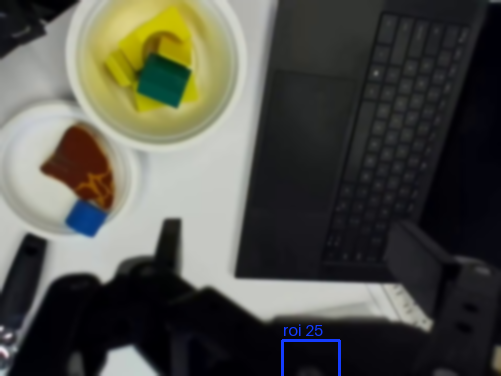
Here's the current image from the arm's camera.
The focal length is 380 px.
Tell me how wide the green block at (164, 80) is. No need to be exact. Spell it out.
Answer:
four centimetres
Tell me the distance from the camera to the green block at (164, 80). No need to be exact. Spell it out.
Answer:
thirty-four centimetres
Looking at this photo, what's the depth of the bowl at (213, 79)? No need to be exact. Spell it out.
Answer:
thirty-eight centimetres
